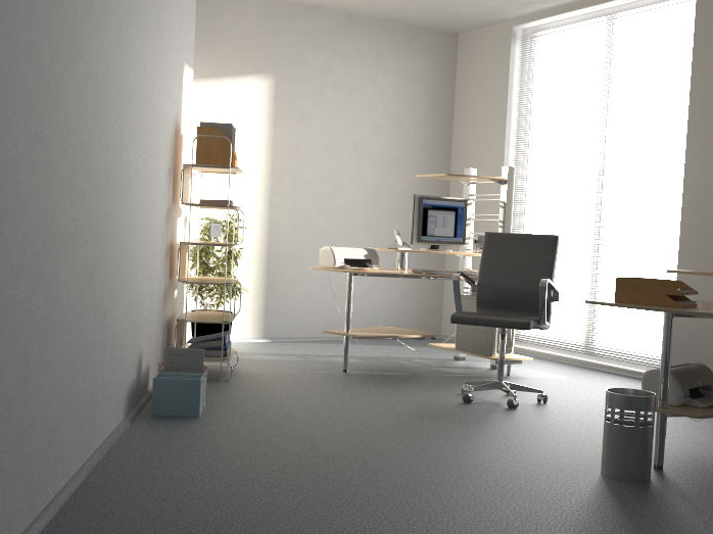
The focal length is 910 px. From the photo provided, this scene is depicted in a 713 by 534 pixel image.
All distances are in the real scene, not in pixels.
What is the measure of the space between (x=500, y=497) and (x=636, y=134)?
4.50 m

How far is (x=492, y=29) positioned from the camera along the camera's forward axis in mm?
8461

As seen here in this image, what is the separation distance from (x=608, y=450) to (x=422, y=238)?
3212mm

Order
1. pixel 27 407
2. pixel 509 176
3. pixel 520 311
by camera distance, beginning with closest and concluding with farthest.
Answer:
pixel 27 407 < pixel 520 311 < pixel 509 176

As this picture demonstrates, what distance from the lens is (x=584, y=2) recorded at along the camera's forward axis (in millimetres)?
7459

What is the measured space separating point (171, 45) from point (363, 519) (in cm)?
342

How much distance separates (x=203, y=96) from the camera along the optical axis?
7599 millimetres

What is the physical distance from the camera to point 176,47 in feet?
18.7

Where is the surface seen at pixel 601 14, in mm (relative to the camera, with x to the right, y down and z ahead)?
(2010, -2072, 7486)

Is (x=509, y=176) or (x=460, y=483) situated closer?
(x=460, y=483)

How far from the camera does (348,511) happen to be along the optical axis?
3220 millimetres

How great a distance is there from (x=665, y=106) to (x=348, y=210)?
2.91m

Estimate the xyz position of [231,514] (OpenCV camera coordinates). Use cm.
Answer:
(-43, 86, 312)

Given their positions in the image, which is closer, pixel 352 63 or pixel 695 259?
pixel 695 259

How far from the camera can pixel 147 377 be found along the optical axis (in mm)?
5132

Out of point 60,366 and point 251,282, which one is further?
point 251,282

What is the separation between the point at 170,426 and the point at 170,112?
2.08 meters

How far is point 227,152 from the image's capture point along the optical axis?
5955 mm

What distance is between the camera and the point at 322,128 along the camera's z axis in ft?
26.9

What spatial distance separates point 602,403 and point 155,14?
3.53 meters

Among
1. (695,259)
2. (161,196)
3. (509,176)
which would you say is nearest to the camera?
(161,196)

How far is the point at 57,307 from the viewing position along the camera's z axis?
305cm

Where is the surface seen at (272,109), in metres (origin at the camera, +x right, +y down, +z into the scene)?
(-0.74, -1.37, 7.93)
